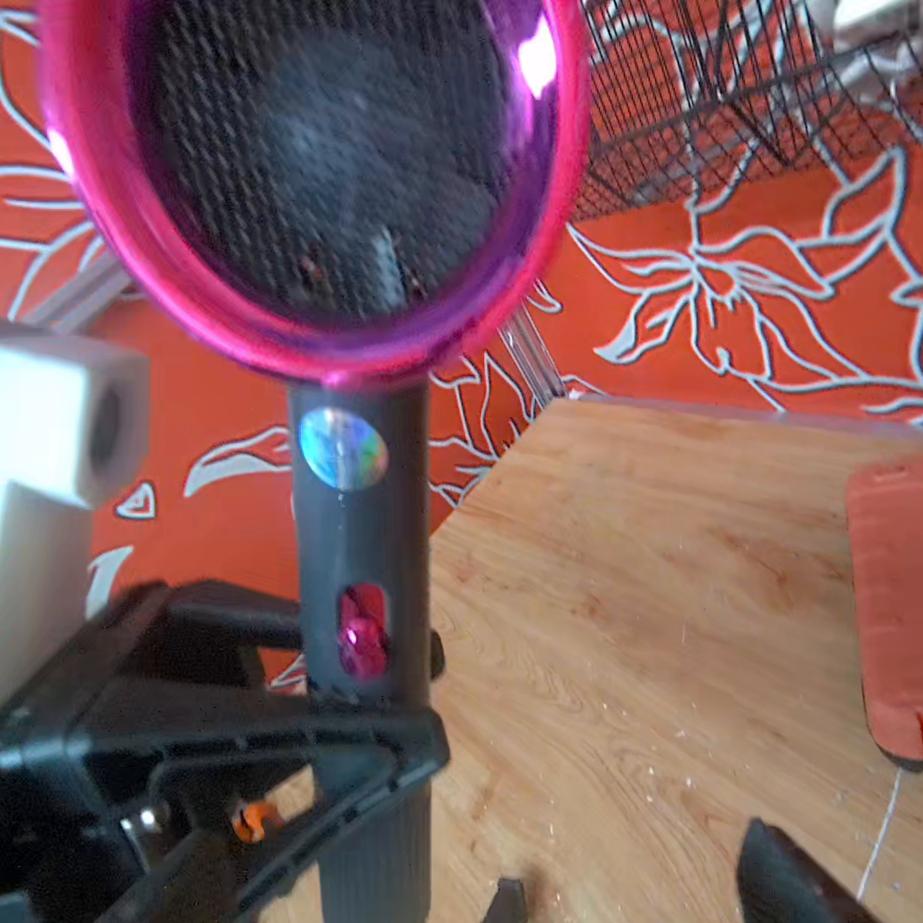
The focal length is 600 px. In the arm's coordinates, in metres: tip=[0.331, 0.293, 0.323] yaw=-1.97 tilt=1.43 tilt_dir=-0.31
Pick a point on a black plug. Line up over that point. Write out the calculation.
Black plug: pixel (508, 910)
Spot straight below the gripper: below the picture
Gap right in the picture ~ -0.156 m
Gap up in the picture ~ 0.134 m
Picture right, in the arm's axes = (cos(yaw), sin(yaw)) = (cos(-1.97), sin(-1.97)) = (-0.389, -0.921)
Picture up, in the arm's axes = (-sin(yaw), cos(yaw)) = (0.921, -0.389)
Move = gap right * picture right + gap up * picture up = -0.156 * (-0.389, -0.921) + 0.134 * (0.921, -0.389) = (0.184, 0.092) m
New position = tip + move = (0.331, 0.293) + (0.184, 0.092) = (0.515, 0.385) m
Length of the move = sqrt(0.184**2 + 0.092**2) = 0.206 m
Lined up before the move (within 0.02 m)? 0.206 >= 0.02, so no
